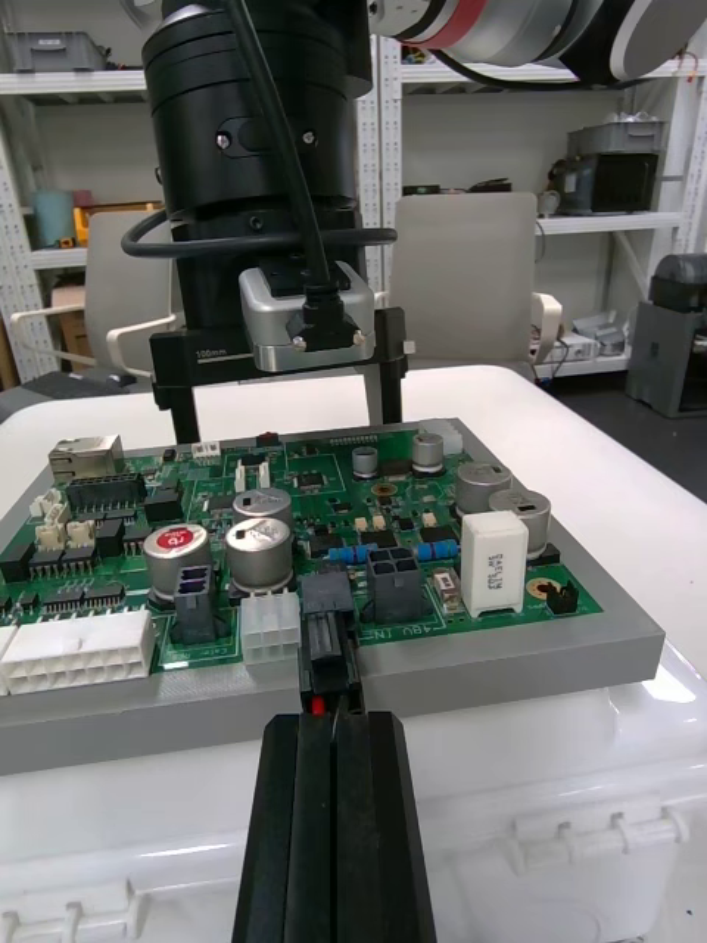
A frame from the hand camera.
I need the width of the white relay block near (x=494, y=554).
1.6 centimetres.
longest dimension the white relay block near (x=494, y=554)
2.5 centimetres.
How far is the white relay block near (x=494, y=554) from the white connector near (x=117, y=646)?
9.2 centimetres.
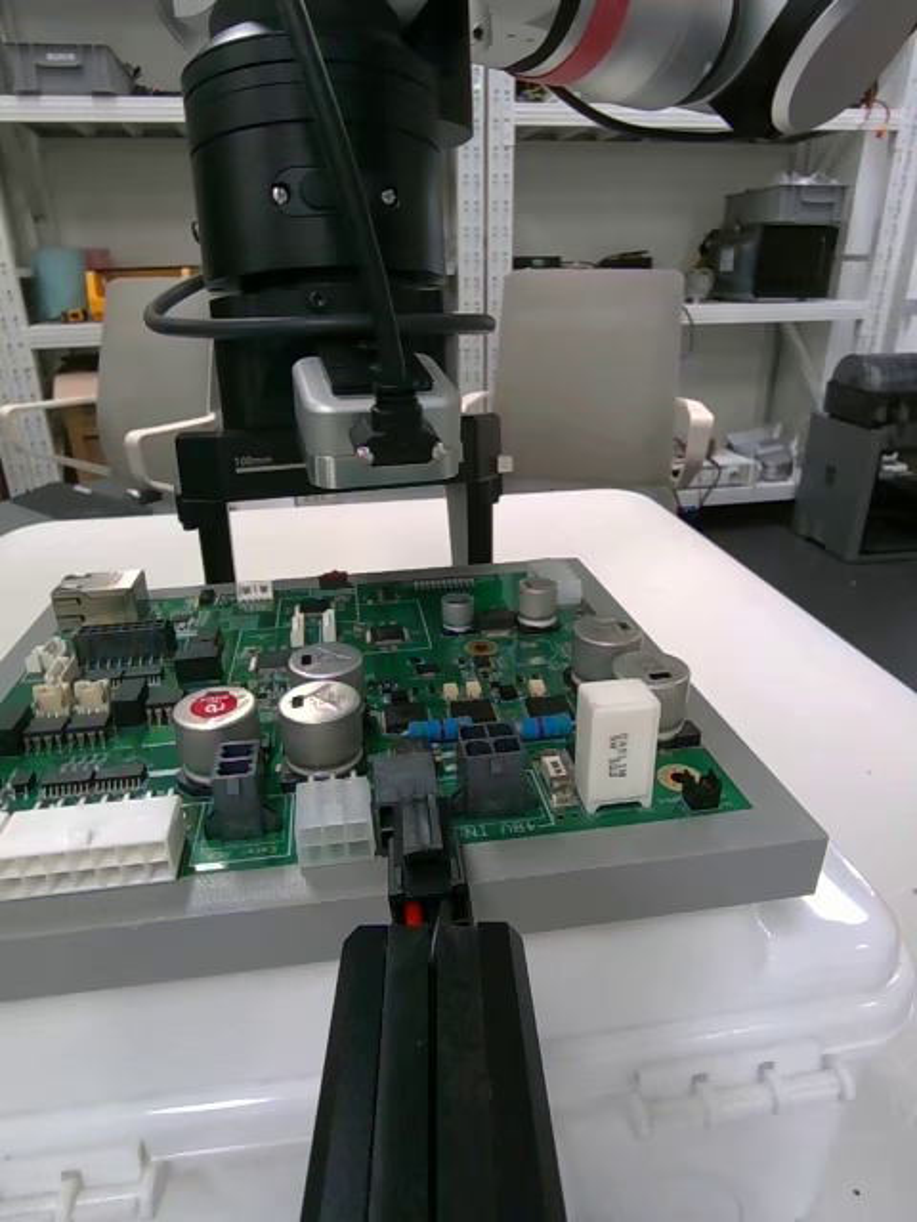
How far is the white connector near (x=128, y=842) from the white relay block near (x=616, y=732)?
9.3 centimetres.
